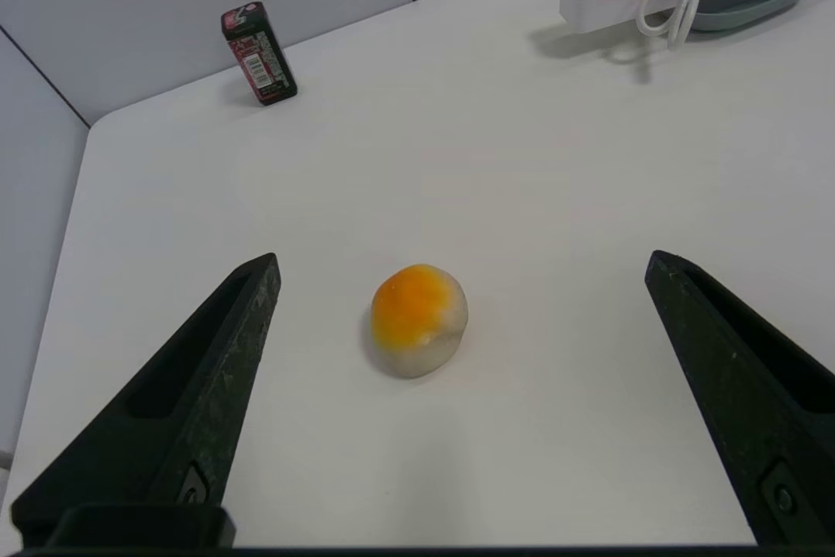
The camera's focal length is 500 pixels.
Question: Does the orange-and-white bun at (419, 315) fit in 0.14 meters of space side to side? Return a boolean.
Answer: True

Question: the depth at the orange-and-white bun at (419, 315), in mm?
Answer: 269 millimeters

